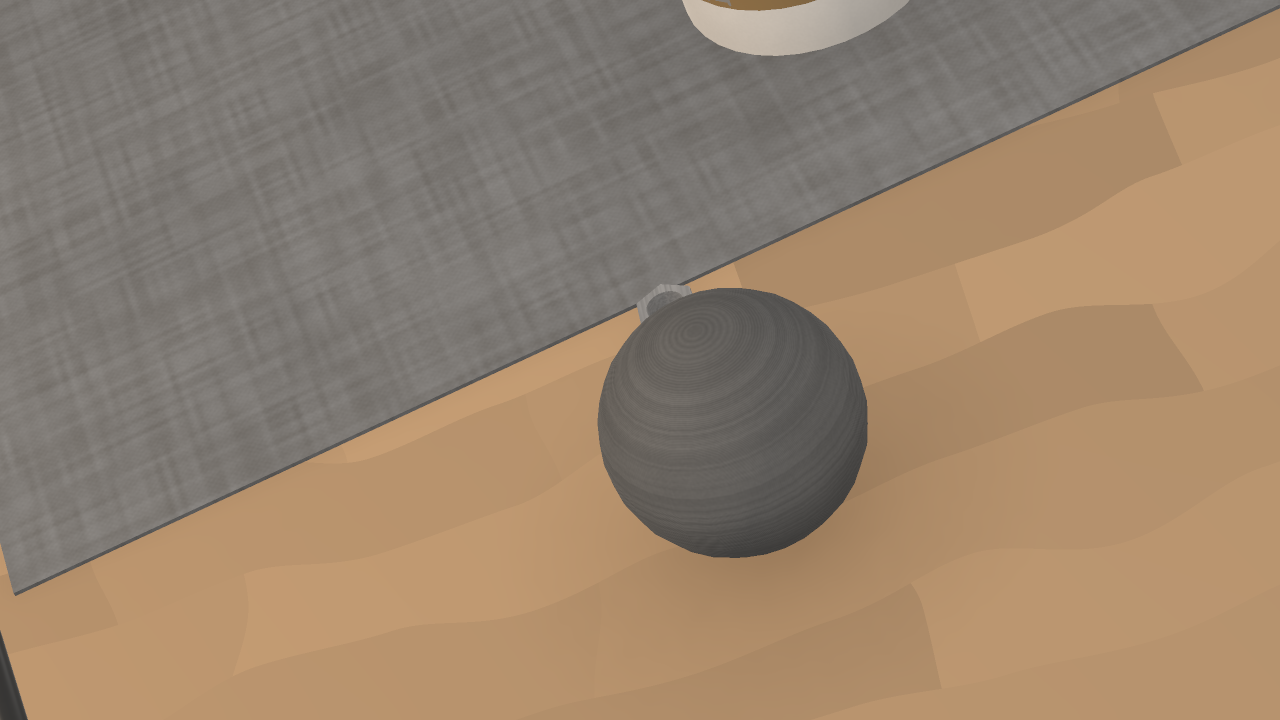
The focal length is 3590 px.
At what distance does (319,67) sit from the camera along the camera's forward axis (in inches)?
36.42

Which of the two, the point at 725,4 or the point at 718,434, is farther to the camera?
the point at 725,4

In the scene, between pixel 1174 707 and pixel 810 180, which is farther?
pixel 810 180

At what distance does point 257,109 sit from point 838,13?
15.8cm

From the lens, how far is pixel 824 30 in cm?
86.6

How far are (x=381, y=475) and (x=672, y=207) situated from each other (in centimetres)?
9.6

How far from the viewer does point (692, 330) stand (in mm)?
734

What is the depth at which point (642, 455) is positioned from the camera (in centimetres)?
73.3

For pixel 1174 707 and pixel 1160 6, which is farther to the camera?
pixel 1160 6

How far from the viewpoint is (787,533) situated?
74.0 cm

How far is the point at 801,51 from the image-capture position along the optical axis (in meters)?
0.87

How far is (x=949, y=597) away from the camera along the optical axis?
741 mm

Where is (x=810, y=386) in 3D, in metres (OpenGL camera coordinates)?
(0.035, -0.005, -0.731)

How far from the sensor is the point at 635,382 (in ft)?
2.41

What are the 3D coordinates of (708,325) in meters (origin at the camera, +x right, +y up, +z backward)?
(0.014, 0.007, -0.734)

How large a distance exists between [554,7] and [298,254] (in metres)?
0.10

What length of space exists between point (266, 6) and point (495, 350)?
163 mm
